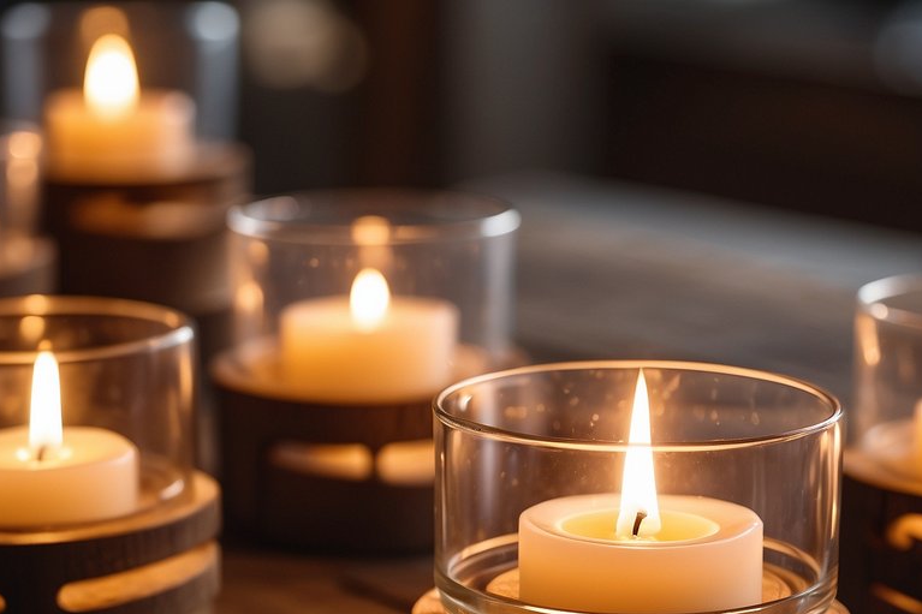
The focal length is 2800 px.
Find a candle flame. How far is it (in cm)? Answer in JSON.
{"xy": [638, 472], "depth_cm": 47.7}
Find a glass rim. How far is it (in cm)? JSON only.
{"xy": [656, 445], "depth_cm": 46.8}
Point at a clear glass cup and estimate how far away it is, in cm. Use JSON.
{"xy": [694, 478], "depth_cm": 48.7}
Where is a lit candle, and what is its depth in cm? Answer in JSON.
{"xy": [642, 543], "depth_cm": 47.4}
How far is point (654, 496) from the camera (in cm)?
48.2
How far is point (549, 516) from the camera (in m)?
0.49
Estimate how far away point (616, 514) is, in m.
0.49
